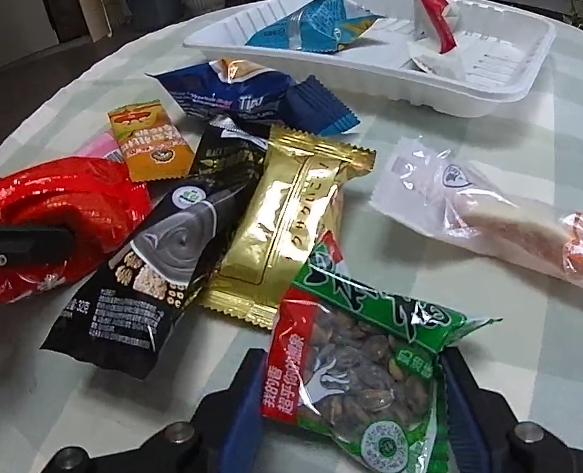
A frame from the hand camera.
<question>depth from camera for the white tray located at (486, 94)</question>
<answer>0.170 metres</answer>
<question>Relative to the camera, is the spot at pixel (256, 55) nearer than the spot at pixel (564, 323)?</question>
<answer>No</answer>
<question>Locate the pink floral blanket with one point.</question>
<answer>Can't see any pink floral blanket</answer>
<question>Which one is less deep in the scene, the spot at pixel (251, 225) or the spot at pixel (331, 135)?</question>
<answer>The spot at pixel (251, 225)</answer>
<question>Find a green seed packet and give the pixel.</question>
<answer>(369, 378)</answer>
